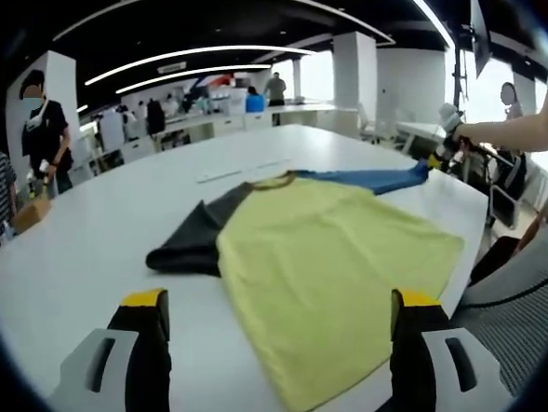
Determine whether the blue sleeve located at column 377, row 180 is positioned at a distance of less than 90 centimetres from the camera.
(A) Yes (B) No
(A) Yes
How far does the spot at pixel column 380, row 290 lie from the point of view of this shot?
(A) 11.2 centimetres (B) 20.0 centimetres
(B) 20.0 centimetres
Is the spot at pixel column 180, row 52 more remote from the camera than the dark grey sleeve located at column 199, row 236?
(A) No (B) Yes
(B) Yes
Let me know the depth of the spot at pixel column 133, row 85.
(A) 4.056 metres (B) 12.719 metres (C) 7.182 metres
(A) 4.056 metres
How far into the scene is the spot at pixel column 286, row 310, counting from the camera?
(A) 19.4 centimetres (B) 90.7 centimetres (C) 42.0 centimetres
(A) 19.4 centimetres
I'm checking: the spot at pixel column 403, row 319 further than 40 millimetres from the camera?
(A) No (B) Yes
(B) Yes
